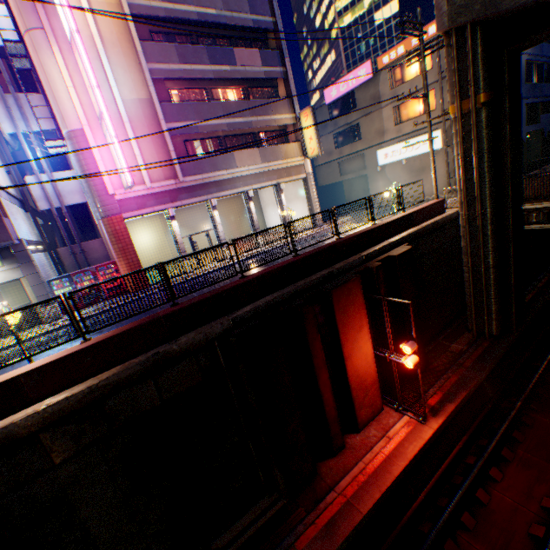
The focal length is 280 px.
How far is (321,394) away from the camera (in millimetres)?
9473

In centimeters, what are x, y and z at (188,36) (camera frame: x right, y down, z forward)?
(-567, -1556, 1819)

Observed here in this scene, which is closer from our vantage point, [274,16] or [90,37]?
[90,37]

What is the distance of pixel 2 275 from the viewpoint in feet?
43.6

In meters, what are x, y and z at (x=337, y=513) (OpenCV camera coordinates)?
(1.88, 7.12, 8.31)

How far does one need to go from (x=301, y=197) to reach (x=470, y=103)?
13.8 meters

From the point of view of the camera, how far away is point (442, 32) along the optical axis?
37.2 ft

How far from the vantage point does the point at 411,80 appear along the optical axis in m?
23.3

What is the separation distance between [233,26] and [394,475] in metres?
26.6

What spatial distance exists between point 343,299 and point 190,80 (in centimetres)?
1803

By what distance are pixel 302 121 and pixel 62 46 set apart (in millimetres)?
14551

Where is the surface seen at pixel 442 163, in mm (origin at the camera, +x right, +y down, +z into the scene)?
(14221, -9429, 23592)

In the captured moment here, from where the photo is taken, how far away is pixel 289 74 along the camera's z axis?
20725 millimetres

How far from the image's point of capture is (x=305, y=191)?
2331 cm

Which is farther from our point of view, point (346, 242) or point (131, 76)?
point (131, 76)

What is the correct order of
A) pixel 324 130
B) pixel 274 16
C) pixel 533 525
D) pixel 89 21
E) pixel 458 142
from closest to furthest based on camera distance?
1. pixel 533 525
2. pixel 458 142
3. pixel 89 21
4. pixel 274 16
5. pixel 324 130

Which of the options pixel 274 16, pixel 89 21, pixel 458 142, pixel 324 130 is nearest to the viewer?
pixel 458 142

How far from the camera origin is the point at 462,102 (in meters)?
11.8

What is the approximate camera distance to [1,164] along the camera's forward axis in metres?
16.9

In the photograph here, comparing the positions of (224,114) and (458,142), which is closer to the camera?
(458,142)

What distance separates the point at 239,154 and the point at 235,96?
4984 millimetres

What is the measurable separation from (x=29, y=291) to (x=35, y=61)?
1141 cm

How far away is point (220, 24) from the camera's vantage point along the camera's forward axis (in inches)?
736
